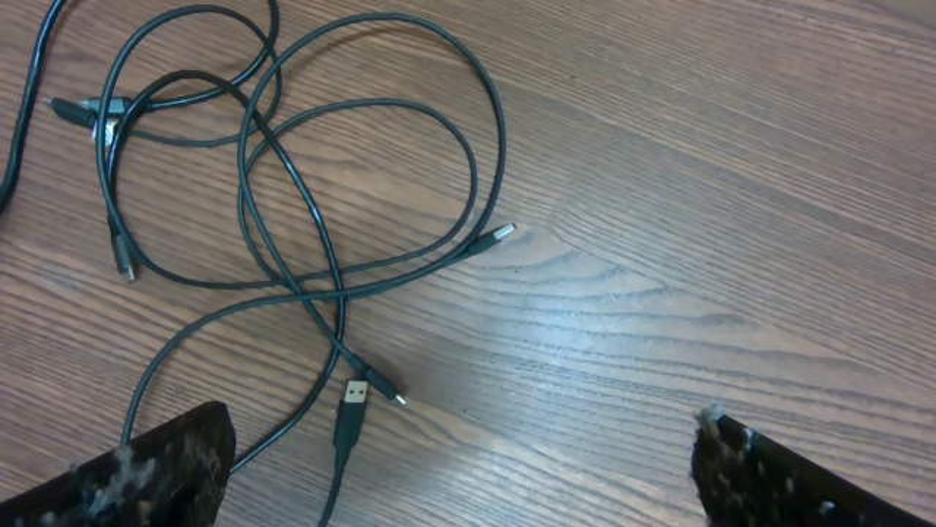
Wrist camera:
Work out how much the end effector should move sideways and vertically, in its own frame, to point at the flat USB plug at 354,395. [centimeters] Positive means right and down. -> [-6.5, +11.2]
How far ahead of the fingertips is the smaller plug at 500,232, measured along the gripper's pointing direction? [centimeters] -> 20.5
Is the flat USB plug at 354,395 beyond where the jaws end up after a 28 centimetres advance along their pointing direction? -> No.
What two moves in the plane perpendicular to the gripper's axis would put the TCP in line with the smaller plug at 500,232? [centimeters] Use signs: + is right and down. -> [+2.0, +4.0]
